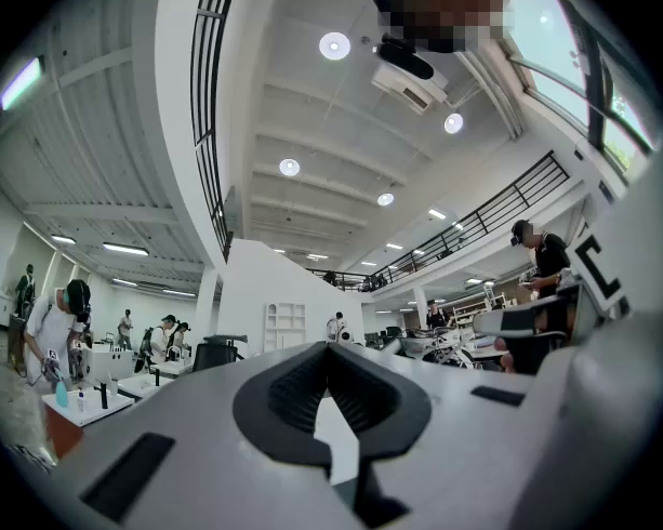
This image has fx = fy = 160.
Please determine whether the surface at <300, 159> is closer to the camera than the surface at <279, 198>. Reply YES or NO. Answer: YES
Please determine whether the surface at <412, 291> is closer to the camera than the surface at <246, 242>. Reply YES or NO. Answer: NO
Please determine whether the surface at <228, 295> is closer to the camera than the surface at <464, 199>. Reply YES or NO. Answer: YES
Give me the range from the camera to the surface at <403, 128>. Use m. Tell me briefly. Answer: That's 3.81 meters.
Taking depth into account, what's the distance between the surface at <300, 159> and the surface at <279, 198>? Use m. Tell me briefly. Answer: About 2.07 meters.
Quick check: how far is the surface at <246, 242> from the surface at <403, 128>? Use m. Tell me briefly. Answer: ~5.89 meters
